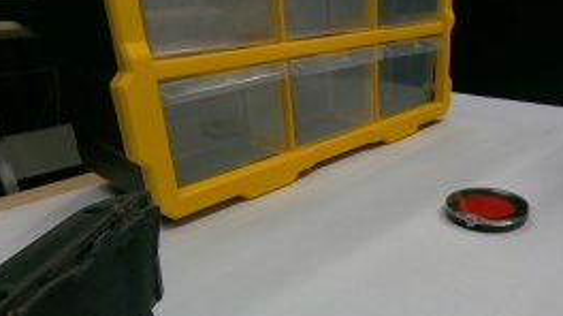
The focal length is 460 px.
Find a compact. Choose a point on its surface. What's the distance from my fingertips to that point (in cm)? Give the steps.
Where the fingertips would meet: pixel (382, 225), depth: about 11.4 cm
Compact: pixel (483, 210), depth: about 34.2 cm
Ahead = object depth - fingertip depth = 34.2 - 11.4 = 22.8 cm
Right of the fingertips: about 9.3 cm
Down from the fingertips: about 0.4 cm
Distance = sqrt(ahead^2 + right^2 + down^2) = sqrt(22.8^2 + 9.3^2 + 0.4^2) = 24.6 cm
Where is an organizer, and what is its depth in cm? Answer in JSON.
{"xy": [282, 33], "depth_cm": 38.4}
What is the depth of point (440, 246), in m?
0.312
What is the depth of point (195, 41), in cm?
33.4
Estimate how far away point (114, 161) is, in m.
0.357
